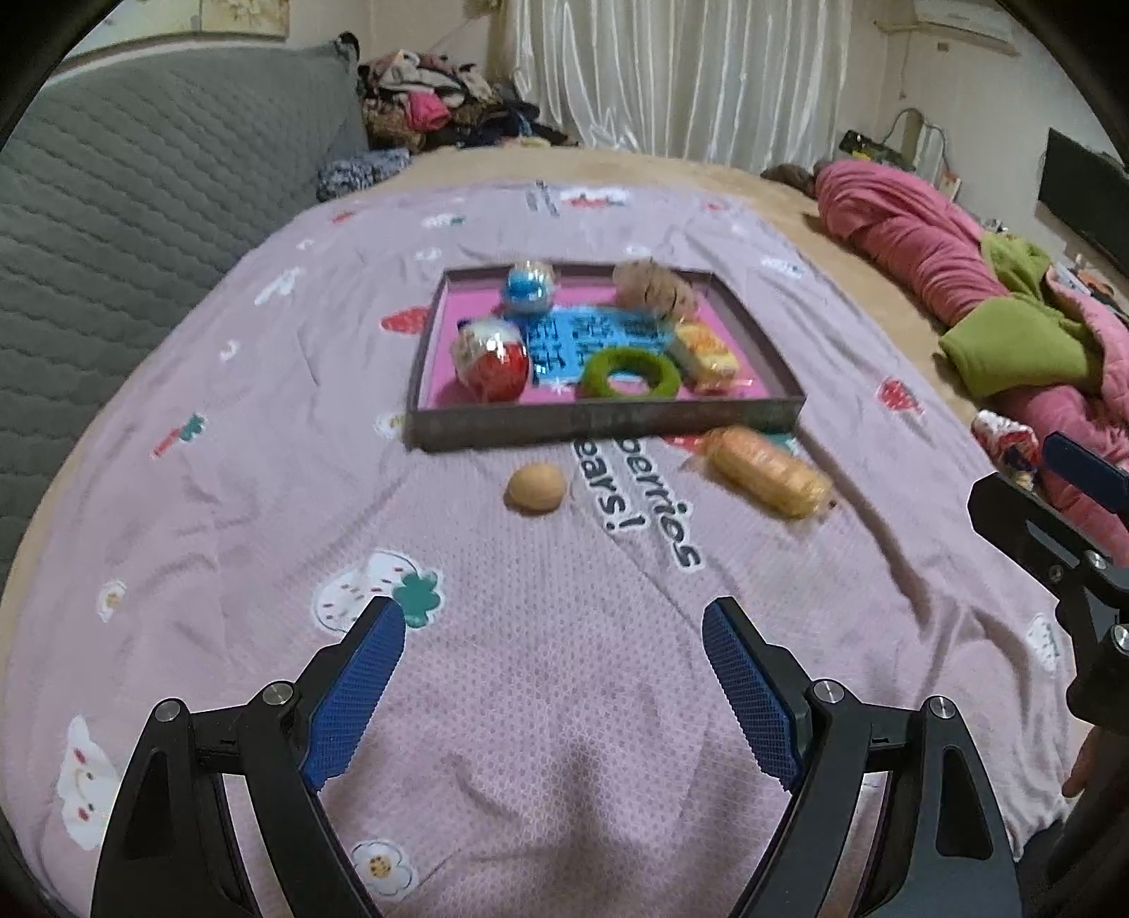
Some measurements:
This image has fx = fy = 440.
**Would the wrapped orange biscuit pack at pixel (768,471) need a longer hook than the blue ball at pixel (530,285) to pull it in to the camera?**
no

**Suppose a coordinate system puts the blue ball at pixel (530,285) at a higher x than the yellow snack pack at pixel (705,349). Toward which image side, right or left, does x increase?**
left

**If the photo is flipped horizontally, on which side of the red-and-white egg at pixel (493,356) would the yellow snack pack at pixel (705,349) appear: right or left?**
left

**Would the wrapped orange biscuit pack at pixel (768,471) have to shift left in the image to move horizontally toward the blue ball at pixel (530,285)?**
yes

**From the camera's view, which of right or left makes the statement 'the wrapped orange biscuit pack at pixel (768,471) lies to the ___ of the red-and-white egg at pixel (493,356)' true?**
right

